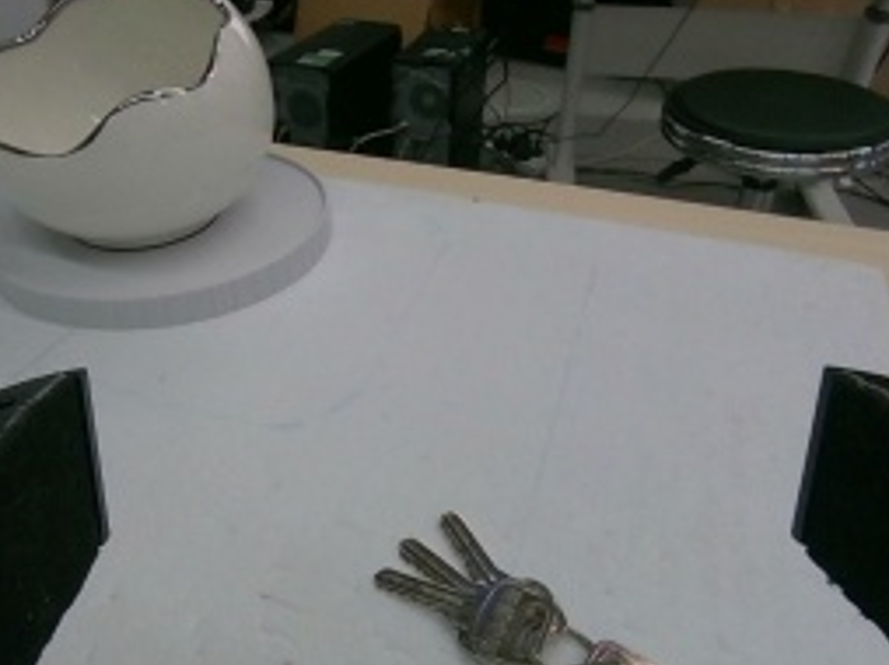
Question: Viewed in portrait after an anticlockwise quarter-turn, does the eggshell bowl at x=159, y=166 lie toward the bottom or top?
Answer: bottom

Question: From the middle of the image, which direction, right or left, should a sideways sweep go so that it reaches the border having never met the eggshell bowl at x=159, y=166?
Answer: right

